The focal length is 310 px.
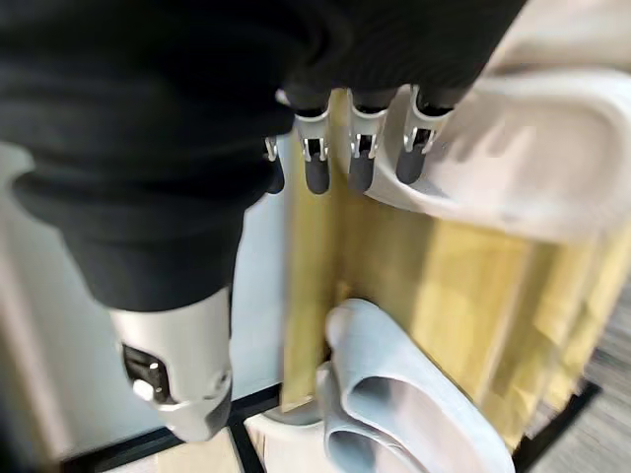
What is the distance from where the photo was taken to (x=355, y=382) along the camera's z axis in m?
0.319

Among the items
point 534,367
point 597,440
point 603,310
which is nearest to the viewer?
point 534,367

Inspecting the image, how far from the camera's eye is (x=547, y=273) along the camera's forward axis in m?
0.362

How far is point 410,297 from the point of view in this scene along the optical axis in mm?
338

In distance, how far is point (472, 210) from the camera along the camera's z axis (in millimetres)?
239

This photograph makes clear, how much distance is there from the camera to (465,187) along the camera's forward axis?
0.787 ft

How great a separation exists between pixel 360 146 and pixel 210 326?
0.109m

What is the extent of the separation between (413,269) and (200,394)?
29.9 cm

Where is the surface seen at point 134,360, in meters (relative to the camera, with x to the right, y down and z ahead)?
(-0.033, 0.022, 0.061)

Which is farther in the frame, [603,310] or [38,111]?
[603,310]

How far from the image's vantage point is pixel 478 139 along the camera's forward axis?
22.8cm

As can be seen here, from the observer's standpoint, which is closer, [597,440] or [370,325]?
[370,325]

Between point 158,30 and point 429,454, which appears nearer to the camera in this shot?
point 158,30

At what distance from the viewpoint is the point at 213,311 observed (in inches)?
2.44

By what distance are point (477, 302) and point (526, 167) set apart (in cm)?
12.1

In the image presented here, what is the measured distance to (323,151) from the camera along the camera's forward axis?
142mm

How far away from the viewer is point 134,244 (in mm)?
47

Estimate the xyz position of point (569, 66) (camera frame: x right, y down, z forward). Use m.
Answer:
(0.164, -0.113, 0.185)

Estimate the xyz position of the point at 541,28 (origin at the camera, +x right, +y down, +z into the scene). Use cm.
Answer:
(15.2, -14.1, 19.2)

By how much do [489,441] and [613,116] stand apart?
0.825 feet

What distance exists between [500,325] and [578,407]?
41.2cm

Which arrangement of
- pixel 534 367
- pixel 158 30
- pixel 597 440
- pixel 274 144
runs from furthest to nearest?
pixel 597 440 > pixel 534 367 > pixel 274 144 > pixel 158 30

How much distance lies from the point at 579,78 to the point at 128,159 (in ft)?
0.829
